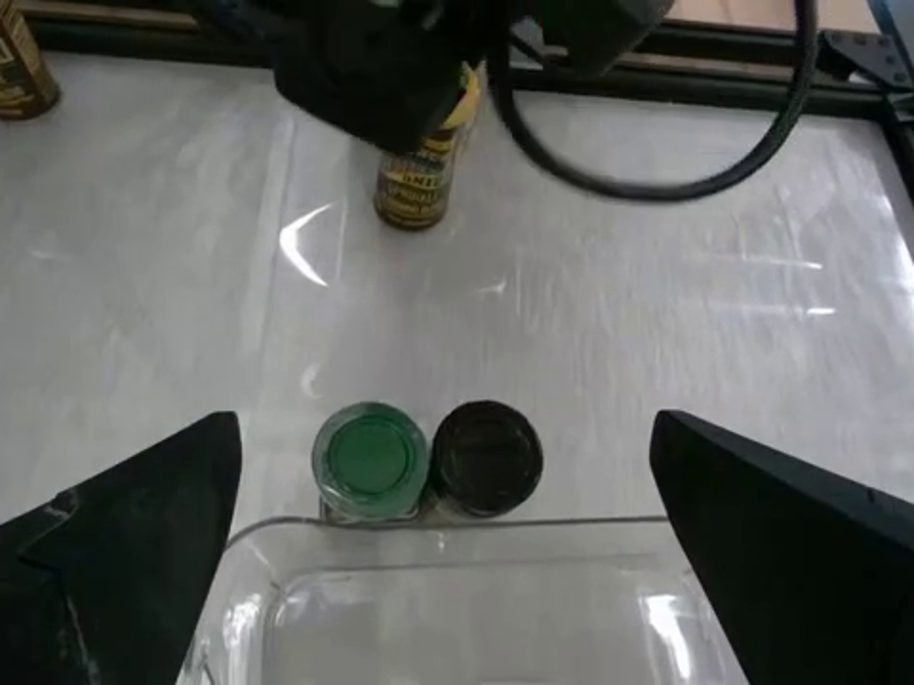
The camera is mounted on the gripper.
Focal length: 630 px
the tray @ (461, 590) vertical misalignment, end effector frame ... down by 17.6cm
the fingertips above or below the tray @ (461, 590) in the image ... above
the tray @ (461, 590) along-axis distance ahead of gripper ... 15.8cm
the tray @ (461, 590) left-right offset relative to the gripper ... right by 2.0cm
